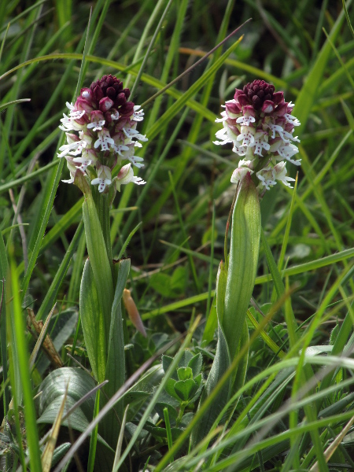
> Estimate the actual length of the green lance-shaped leaf located at column 95, row 265. Roughly is fine.
About 6 cm.
> For this image, determine the depth of the neotinea ustulata plant located at column 99, row 185. Roughly is fine.
About 20 cm.
> Estimate the physical length of the neotinea ustulata plant located at column 99, row 185 from the picture. Roughly is fine.
About 10 cm.
> Along its longest axis, how long is the pale green leaf sheath located at column 241, row 262? Roughly is fine.
About 5 cm.
